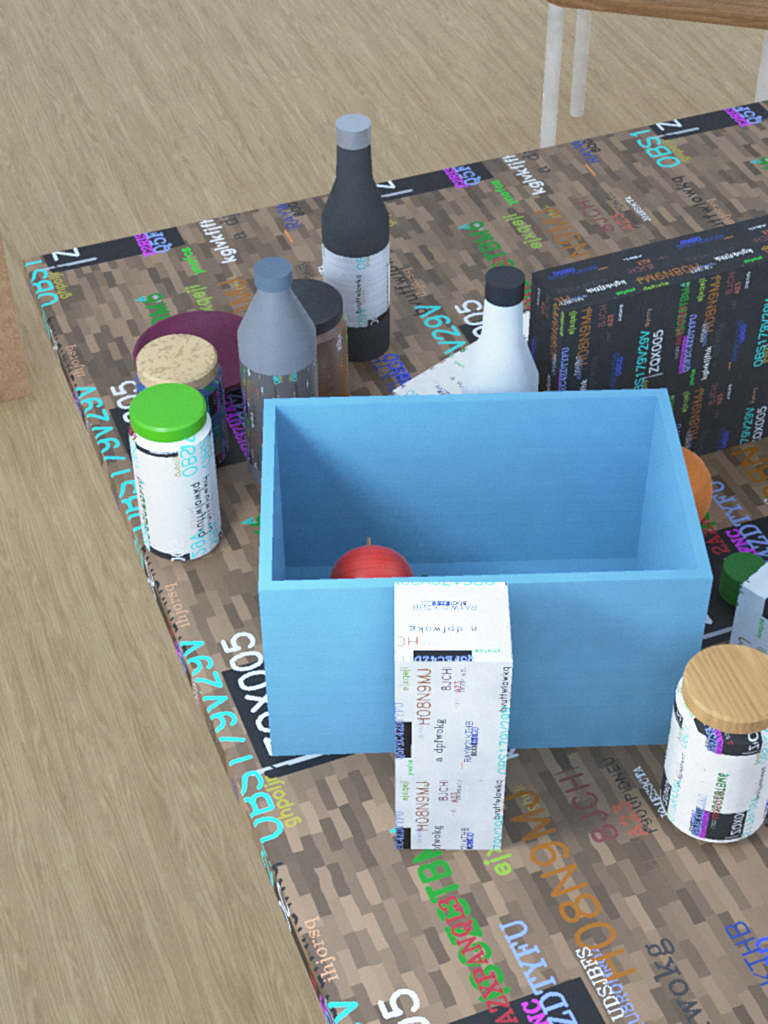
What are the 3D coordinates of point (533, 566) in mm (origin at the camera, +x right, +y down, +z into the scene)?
(120, 44, 1392)

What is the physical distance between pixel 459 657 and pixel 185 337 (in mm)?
500

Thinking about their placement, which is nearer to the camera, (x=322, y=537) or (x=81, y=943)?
(x=322, y=537)

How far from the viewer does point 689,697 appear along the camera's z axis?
3.687 ft

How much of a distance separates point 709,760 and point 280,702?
0.30 meters

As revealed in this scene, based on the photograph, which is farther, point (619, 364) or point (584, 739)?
point (619, 364)

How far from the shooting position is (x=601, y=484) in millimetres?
1344

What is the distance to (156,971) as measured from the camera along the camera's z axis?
6.938 ft

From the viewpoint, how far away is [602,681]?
1211mm

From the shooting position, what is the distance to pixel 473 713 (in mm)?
1095

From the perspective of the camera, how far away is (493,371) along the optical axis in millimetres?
1327

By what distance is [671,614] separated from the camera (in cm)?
116.7

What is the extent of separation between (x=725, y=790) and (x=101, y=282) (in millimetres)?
844

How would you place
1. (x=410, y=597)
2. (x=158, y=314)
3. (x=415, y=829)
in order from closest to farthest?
(x=410, y=597), (x=415, y=829), (x=158, y=314)

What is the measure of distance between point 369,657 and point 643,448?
11.33 inches

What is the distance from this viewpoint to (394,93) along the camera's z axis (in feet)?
12.10

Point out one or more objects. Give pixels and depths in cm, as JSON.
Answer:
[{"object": "box", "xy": [451, 713], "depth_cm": 109.5}, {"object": "jar", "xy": [719, 745], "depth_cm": 112.1}]

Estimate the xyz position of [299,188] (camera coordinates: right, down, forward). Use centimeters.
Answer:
(-16.7, -63.7, 341.5)
